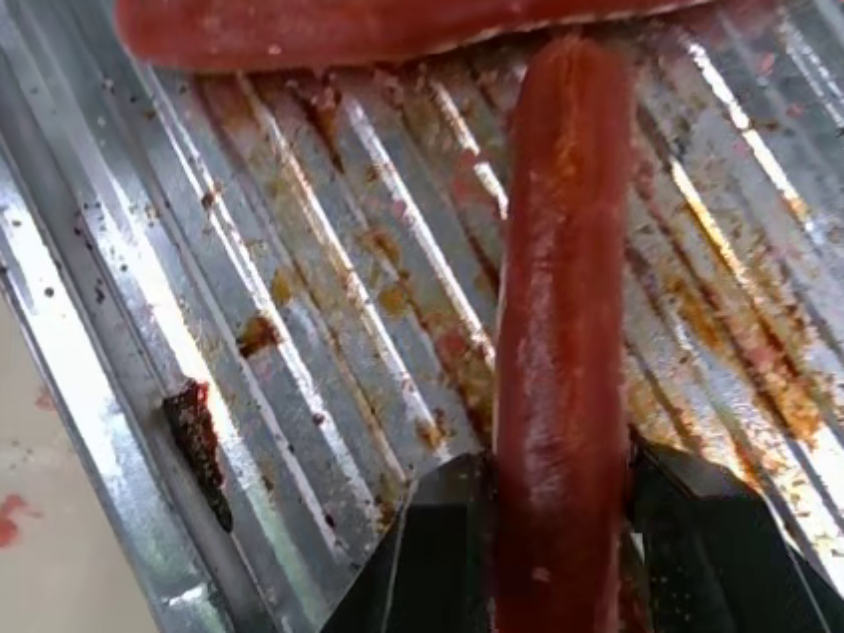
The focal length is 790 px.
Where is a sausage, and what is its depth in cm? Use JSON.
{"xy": [559, 396], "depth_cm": 9.5}
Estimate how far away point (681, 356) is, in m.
0.12
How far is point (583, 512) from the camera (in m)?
0.09
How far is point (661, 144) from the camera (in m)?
0.12
